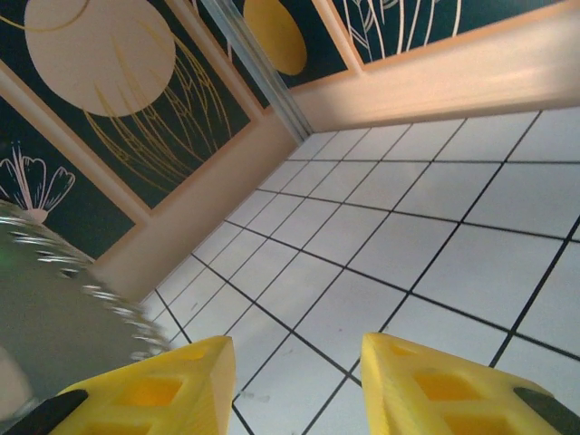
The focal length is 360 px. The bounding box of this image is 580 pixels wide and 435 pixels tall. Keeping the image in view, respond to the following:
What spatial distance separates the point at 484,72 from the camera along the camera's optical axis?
0.489 m

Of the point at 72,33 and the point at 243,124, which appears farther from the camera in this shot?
the point at 243,124

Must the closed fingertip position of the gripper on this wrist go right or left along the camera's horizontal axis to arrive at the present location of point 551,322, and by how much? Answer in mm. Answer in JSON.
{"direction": "right", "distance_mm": 193}

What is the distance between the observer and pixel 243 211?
76.2 cm

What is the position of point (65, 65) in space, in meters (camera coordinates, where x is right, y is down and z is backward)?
(-0.410, -0.284, -0.648)

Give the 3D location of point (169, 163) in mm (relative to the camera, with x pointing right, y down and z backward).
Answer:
(-258, -123, -765)

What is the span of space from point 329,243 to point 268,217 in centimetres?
19.9

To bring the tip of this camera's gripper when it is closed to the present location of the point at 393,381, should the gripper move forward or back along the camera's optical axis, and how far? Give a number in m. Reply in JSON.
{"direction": "back", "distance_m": 0.027}

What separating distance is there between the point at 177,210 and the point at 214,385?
0.749 meters

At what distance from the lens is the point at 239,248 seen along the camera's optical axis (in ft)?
2.109

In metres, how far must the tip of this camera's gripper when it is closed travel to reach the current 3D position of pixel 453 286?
0.287

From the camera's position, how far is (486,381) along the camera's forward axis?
0.065m

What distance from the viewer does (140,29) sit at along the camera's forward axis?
27.68 inches

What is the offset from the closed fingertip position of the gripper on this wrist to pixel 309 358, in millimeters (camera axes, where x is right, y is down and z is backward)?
(18, 108, -278)

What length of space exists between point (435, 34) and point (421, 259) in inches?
13.09

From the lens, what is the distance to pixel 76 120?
0.668m

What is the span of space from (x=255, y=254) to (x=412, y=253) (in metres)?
0.279

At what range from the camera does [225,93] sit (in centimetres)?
80.9

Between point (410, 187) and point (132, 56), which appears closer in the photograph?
point (410, 187)

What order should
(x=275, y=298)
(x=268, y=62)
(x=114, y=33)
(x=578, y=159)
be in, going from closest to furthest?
(x=578, y=159), (x=275, y=298), (x=114, y=33), (x=268, y=62)

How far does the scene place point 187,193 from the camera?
2.596ft

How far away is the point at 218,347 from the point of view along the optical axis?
8.1 centimetres

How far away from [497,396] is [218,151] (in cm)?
80.6

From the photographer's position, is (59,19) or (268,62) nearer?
(59,19)

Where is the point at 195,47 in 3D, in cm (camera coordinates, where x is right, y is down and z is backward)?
(-20.2, -37.1, -76.1)

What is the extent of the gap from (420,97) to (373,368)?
0.601 metres

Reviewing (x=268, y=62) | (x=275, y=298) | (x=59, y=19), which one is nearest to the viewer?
(x=275, y=298)
